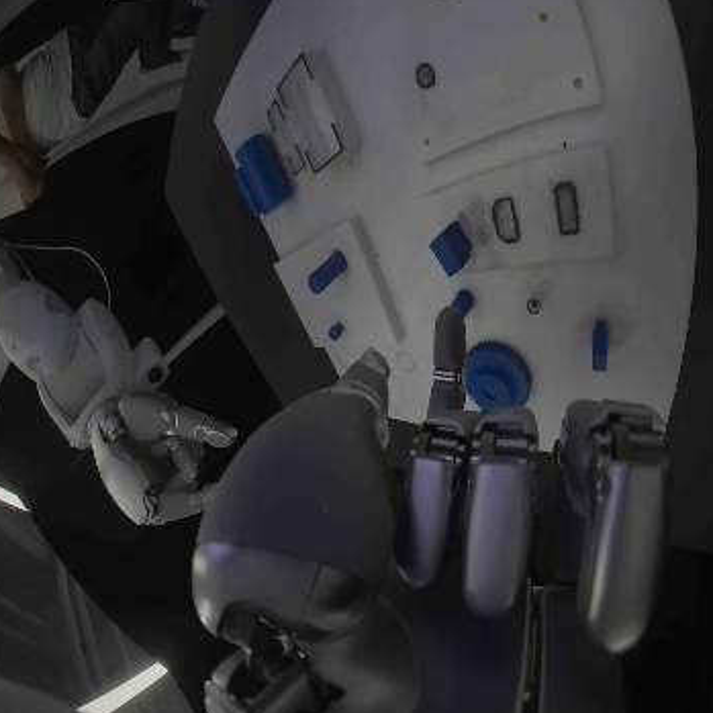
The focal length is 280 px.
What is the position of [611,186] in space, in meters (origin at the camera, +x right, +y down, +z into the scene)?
(0.132, -0.077, 0.098)

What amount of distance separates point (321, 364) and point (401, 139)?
1.033 ft

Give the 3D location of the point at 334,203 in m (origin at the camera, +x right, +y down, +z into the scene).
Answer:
(-0.022, -0.111, 0.241)

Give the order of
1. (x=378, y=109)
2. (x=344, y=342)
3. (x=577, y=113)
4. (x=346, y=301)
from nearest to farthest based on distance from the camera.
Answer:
(x=577, y=113), (x=378, y=109), (x=346, y=301), (x=344, y=342)

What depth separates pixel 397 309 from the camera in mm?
261

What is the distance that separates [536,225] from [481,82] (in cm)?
7.2

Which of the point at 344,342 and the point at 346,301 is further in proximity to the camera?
the point at 344,342

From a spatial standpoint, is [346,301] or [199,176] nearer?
[346,301]

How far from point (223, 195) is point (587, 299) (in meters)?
0.446

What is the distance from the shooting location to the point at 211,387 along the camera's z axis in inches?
56.70

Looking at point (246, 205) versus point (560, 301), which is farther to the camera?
point (246, 205)

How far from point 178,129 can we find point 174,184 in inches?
5.17

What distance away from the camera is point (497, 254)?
0.162 meters

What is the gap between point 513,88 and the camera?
4.09 inches

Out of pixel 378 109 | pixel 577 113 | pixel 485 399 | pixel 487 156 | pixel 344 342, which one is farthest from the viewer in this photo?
pixel 344 342

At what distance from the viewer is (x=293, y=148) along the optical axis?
216mm

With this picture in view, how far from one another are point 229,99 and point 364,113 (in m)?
0.180

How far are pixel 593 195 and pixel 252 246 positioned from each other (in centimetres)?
40.3

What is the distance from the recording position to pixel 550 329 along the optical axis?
167mm

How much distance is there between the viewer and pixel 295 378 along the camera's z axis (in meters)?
0.552

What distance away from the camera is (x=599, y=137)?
0.299 feet

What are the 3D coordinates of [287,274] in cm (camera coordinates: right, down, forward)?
(-8.4, -7.9, 32.7)

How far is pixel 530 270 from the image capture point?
0.158 meters
